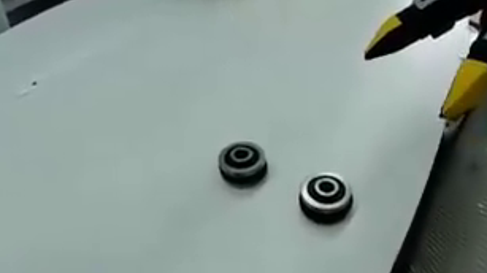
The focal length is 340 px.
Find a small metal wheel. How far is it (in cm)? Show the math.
Location: (325, 194)
Edge pixels: (300, 198), (351, 198)
Size in pixels = 351 - 300 = 51 px
Real size ≈ 4.1 cm
Depth = focal length * real size / size in pixels = 340 * 4.1 / 51 = 27.3 cm
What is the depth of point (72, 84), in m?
0.447
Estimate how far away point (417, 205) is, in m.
0.279
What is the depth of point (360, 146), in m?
0.336
